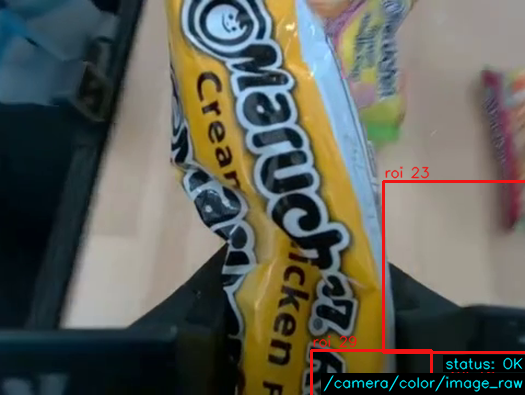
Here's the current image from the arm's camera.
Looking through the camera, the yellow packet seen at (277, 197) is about 6.8cm away.
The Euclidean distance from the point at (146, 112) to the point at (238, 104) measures 30.2cm.
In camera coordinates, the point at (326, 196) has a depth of 6.6cm.
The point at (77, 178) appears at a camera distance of 31.4cm.
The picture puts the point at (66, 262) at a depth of 28.9cm.
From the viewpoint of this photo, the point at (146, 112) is 34.2cm away.
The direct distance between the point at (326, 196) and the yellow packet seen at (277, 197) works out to 0.9cm.
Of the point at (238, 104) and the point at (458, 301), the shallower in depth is the point at (238, 104).
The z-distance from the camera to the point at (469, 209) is 27.8cm.
